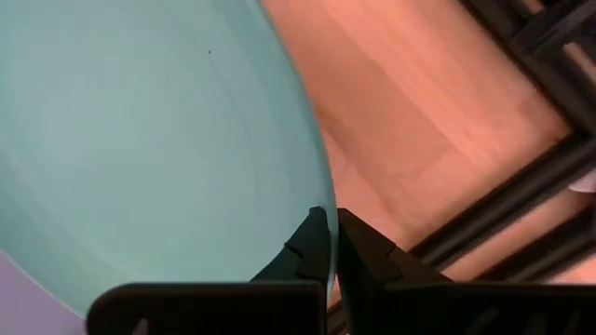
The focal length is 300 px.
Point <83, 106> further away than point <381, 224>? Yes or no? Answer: no
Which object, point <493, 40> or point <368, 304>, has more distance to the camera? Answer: point <493, 40>
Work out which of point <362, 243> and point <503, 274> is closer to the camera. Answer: point <362, 243>
